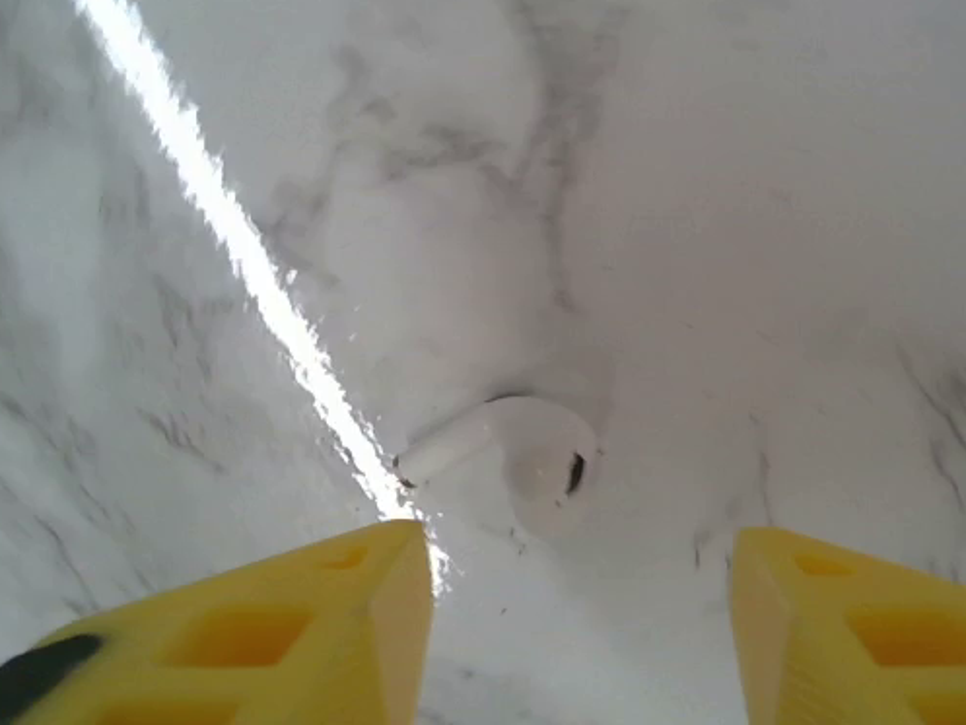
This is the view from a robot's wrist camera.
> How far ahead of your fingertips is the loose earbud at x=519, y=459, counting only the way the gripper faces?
0.034 meters
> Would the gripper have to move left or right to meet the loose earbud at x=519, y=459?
Left
